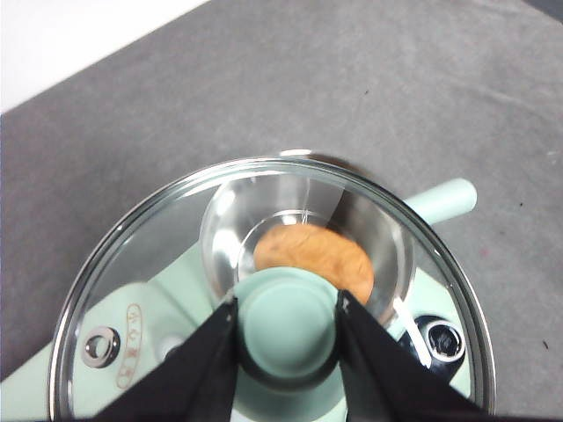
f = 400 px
> Find the orange-brown oblong potato and give the pixel. Not visible? Then just say not visible.
column 314, row 258
